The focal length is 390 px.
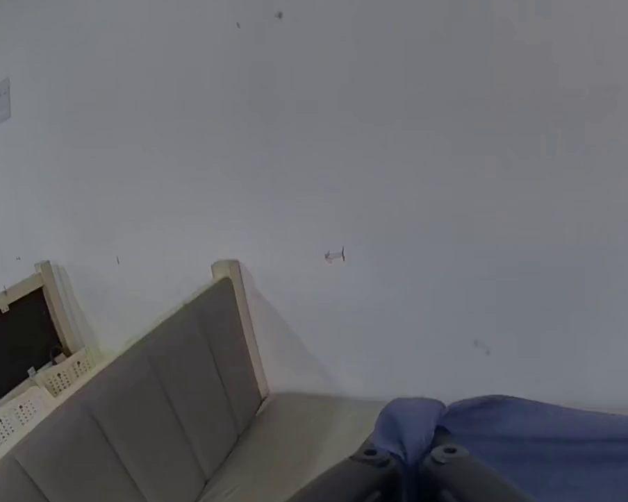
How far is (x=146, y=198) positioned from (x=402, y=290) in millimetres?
722

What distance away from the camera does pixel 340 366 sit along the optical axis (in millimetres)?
976

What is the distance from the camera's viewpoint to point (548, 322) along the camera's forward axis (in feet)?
2.452

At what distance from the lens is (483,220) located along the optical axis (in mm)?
741

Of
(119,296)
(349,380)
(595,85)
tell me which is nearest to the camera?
(595,85)

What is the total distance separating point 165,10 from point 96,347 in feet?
3.744

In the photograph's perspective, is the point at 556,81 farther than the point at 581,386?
No

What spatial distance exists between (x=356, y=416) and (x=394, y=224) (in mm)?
478

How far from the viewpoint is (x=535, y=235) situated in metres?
0.709

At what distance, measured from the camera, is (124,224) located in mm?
1097

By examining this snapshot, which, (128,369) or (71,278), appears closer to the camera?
(128,369)

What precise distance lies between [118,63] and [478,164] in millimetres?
971

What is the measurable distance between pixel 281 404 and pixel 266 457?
0.201m

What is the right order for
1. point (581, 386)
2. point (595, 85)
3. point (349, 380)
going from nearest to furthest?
point (595, 85), point (581, 386), point (349, 380)

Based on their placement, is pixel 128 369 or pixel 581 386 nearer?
pixel 128 369

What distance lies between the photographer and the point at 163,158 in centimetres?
97.9

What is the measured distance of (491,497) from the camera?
0.212 ft

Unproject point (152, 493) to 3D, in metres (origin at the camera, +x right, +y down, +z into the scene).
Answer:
(-0.328, 0.439, 0.625)

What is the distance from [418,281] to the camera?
2.729 ft

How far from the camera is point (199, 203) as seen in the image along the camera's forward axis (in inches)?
38.47

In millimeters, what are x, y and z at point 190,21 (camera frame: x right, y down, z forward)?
(-324, -546, 843)

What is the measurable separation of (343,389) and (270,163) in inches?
23.46

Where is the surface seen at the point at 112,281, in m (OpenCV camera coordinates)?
(-0.652, 0.089, 1.189)
